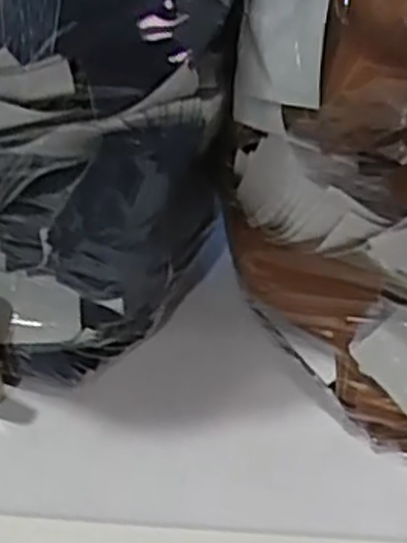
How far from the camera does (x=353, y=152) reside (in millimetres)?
374

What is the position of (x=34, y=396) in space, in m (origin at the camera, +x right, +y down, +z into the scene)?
(-0.093, 0.069, 0.465)

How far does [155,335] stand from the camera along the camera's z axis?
503 millimetres

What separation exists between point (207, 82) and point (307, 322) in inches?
5.14

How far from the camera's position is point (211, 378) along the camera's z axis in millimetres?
484

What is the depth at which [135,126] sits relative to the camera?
1.273 ft

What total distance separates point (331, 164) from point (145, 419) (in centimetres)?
16.9

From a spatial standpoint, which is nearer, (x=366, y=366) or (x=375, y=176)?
(x=375, y=176)

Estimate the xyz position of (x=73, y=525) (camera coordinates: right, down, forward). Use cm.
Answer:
(-6.2, 12.2, 40.5)

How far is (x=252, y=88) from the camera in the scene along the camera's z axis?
0.39m

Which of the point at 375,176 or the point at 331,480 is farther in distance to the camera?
the point at 331,480

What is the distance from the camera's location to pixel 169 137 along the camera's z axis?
40.2 cm

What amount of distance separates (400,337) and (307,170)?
9.6 centimetres

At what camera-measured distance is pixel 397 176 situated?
14.84 inches

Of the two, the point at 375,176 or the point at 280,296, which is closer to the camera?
the point at 375,176

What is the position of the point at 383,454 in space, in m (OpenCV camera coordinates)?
(0.092, 0.094, 0.446)

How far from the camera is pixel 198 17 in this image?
378 mm

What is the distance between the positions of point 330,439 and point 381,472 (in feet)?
0.10

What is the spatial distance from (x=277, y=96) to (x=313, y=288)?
0.348ft

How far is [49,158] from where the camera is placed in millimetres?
385

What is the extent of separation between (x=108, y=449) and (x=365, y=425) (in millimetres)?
132
